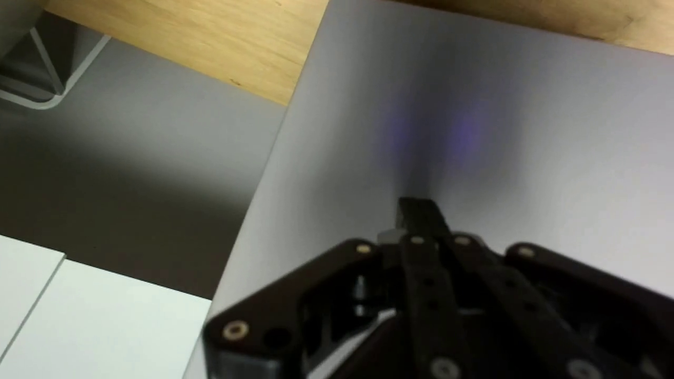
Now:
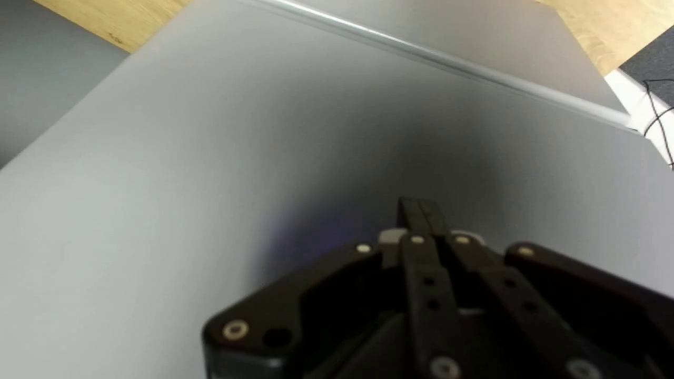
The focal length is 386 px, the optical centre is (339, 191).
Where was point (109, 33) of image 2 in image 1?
[227, 78]
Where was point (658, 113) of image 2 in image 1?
out of view
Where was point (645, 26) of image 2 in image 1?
out of view
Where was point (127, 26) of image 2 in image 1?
[240, 73]
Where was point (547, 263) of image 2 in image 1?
on the gripper
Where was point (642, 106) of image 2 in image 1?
out of view
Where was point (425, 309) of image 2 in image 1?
on the gripper
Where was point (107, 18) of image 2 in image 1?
[225, 68]
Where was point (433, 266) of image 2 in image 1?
on the gripper
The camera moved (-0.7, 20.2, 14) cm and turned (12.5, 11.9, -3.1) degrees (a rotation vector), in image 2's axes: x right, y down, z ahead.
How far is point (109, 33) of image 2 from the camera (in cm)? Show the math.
In image 1: (227, 78)
Lens distortion: small
Without the rotation = (227, 78) rotated by (-12.5, -11.9, 3.1) degrees = (144, 152)
Shift in y = 152 - 33 = 119 px
Pixels from centre = 152 - 191 = -39 px
Depth = (focal length · move down - pixels from centre · move ahead) / shift = (386 · 20.2 - (-39) · 14) / 119 = (7797.2 - (-546)) / 119 = 8343.2 / 119 = 70.1 cm
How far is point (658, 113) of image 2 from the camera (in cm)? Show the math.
In image 1: out of view, so can't triangulate
Estimated depth ≈ 77.7 cm
